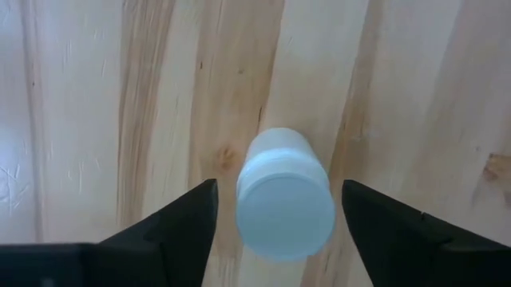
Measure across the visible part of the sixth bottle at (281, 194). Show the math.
Physical span ≈ 3.0 cm
Edge pixels: (236, 194), (330, 194)
Span in the image = 330 − 236 = 94 px
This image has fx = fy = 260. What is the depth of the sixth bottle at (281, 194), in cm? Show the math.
Depth = focal length × physical span ÷ span in the image = 260 × 3.0 ÷ 94 = 8.3 cm
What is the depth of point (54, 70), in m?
0.14
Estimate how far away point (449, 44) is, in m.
0.13
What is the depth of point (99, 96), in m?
0.14
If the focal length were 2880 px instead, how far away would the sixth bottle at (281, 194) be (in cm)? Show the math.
Depth = focal length × physical span ÷ span in the image = 2880 × 3.0 ÷ 94 = 91.9 cm
